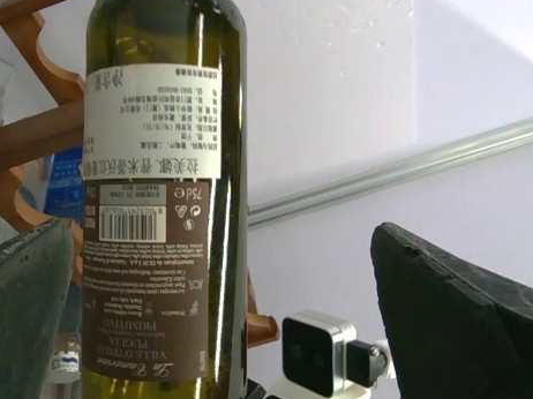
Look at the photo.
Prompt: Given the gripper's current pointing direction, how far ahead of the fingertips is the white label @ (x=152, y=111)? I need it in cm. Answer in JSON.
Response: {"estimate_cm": 6.3}

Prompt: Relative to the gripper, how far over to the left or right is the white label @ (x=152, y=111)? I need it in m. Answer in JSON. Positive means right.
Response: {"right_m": -0.028}

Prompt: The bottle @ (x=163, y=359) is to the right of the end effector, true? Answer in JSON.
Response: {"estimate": false}

